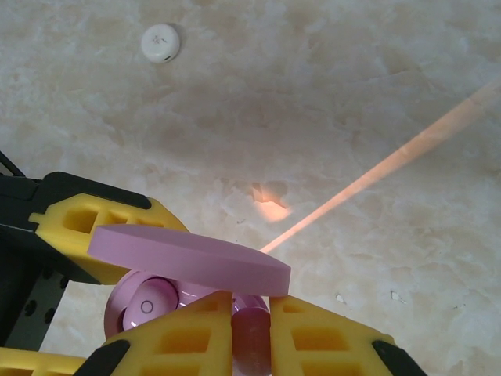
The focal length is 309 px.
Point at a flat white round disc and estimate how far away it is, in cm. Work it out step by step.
Pixel: (160, 42)
Opposite edges: (141, 43), (180, 43)
Apparent span = 180 - 141 = 39 px
Real span ≈ 4.9 cm
Depth = focal length * real span / apparent span = 309 * 4.9 / 39 = 38.8 cm
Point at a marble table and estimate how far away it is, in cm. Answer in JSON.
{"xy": [376, 94], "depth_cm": 33.2}
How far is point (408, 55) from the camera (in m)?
0.332
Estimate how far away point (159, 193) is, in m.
0.361
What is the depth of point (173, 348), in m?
0.071
